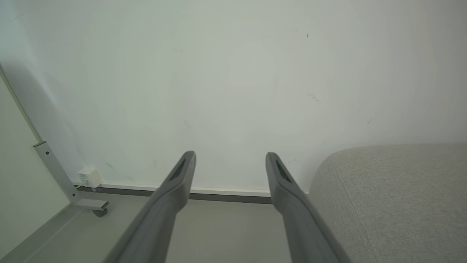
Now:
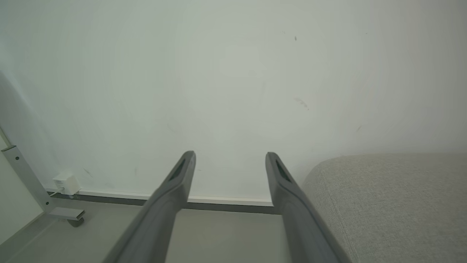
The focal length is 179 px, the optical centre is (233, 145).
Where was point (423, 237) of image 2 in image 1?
[427, 214]
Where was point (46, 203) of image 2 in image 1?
[73, 194]
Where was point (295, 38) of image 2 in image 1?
[307, 36]
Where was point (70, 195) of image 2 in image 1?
[93, 187]
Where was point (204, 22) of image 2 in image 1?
[221, 23]
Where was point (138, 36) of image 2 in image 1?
[159, 37]
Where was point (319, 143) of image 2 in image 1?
[330, 136]
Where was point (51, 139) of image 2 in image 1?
[77, 135]
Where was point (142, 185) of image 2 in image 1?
[159, 178]
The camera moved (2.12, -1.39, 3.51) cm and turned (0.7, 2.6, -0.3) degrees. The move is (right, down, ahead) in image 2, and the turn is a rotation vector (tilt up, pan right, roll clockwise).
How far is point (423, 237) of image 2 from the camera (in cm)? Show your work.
Same point in image 1: (427, 214)
Lens distortion: too large to triangulate
Depth: about 20.9 cm
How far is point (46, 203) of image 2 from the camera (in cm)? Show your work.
Same point in image 1: (73, 194)
Lens distortion: too large to triangulate
Depth: about 70.6 cm
